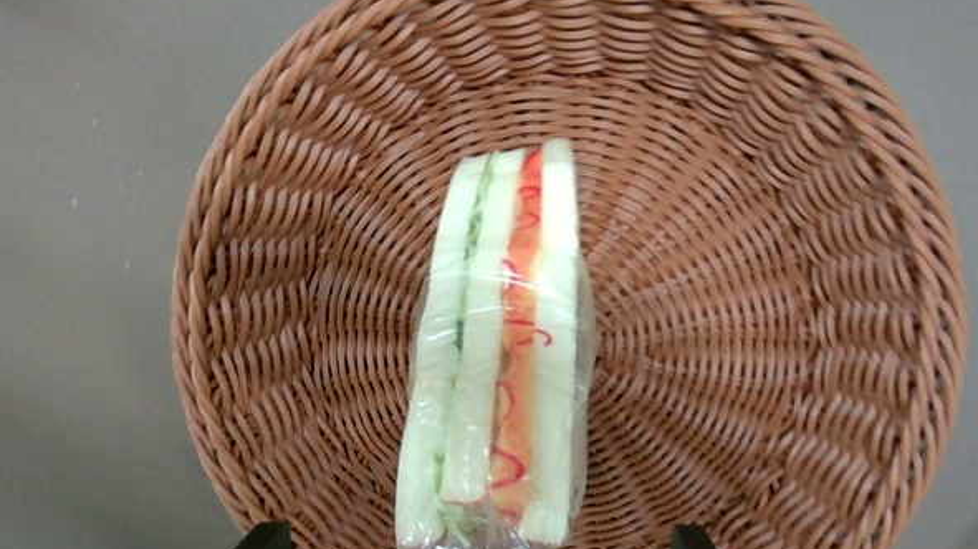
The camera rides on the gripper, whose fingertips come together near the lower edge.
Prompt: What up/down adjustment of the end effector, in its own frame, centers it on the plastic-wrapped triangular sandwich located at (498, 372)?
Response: For the arm to point straight at the plastic-wrapped triangular sandwich located at (498, 372), its up/down shift in the gripper frame is 1.3 in up.

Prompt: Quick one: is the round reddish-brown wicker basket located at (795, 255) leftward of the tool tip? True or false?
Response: False.

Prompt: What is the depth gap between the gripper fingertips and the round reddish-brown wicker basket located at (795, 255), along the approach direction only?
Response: The round reddish-brown wicker basket located at (795, 255): 4.6 in.

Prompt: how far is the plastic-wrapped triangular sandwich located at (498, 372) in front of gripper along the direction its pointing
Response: About 1.4 in.

